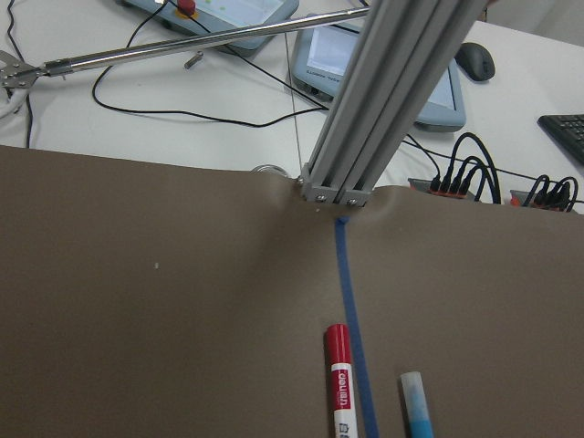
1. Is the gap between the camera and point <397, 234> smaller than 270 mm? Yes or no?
no
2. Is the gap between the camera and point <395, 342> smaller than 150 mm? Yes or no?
no
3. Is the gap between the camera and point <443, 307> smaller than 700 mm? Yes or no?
yes
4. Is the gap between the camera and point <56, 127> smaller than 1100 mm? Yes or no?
yes
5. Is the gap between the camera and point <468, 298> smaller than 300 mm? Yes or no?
no
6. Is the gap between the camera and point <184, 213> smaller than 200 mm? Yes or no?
no
